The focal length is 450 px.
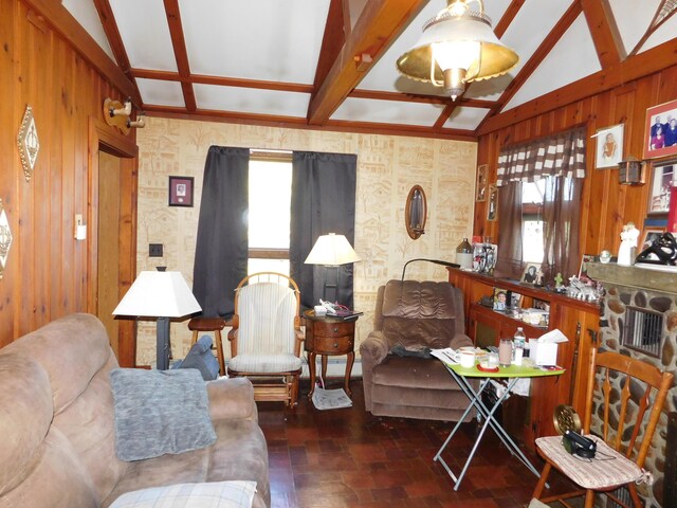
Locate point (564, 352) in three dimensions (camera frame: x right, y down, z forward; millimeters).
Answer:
(1491, 653, 2945)

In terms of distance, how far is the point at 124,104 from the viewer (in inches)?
144

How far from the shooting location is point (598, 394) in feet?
8.89

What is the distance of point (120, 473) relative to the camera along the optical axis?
1.94m

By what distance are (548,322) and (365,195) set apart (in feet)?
7.02

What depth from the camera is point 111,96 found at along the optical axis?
341cm

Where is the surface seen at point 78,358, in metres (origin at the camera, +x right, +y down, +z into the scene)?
(-1.13, 0.45, 1.94)

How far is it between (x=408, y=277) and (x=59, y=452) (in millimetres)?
3588

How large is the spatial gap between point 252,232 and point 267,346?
1.22m

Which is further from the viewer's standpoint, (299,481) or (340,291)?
(340,291)

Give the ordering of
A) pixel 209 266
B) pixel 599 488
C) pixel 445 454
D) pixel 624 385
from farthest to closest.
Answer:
pixel 209 266 > pixel 445 454 > pixel 624 385 > pixel 599 488

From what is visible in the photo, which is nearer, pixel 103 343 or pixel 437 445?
pixel 103 343

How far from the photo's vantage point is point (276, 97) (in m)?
4.08

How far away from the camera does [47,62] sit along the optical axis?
2.35 m

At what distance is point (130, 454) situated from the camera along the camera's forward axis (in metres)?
1.99

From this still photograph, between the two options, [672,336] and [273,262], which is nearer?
[672,336]

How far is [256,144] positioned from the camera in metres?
4.39

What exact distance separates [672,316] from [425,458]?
1.69 metres

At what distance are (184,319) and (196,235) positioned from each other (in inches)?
32.3

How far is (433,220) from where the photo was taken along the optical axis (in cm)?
471

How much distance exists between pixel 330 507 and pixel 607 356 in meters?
1.71

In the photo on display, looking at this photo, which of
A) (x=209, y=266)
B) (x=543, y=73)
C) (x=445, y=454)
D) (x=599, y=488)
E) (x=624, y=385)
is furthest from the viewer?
(x=209, y=266)

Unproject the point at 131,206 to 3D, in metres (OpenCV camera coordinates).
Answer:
(-1.89, -0.43, 4.08)
